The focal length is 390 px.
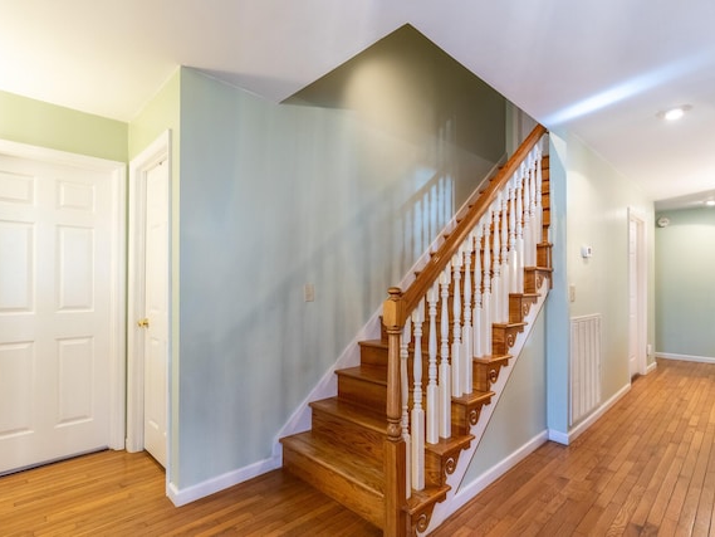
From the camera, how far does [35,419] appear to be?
97.2 inches

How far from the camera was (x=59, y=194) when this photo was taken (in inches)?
101

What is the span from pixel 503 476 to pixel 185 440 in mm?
1867

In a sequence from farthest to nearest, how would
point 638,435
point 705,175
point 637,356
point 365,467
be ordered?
point 637,356 > point 705,175 > point 638,435 > point 365,467

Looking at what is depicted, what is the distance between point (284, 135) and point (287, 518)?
7.20 feet

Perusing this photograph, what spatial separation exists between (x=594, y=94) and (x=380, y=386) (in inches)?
86.6

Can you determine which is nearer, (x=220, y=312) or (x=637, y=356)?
(x=220, y=312)

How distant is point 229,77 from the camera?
2.20 meters

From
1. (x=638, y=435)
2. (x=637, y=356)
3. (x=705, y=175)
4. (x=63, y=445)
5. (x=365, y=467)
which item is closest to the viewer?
(x=365, y=467)

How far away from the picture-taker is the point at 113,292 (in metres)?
2.73

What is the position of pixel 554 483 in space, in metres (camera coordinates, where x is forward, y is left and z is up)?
(2.32, -1.17, -1.27)

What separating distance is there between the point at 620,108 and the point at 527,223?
895mm

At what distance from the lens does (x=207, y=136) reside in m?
2.20

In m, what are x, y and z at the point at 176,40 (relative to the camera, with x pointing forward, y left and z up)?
(1.85, 0.86, 1.08)

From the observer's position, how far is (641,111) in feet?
8.32

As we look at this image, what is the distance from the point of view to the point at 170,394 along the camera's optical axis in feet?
7.03

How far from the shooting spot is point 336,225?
2804mm

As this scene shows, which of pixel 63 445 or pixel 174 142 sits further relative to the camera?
pixel 63 445

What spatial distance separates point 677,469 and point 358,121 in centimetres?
320

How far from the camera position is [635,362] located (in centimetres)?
487

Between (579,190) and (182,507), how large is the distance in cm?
344

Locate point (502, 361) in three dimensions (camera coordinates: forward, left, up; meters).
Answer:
(2.33, -0.86, -0.55)

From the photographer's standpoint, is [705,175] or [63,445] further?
[705,175]
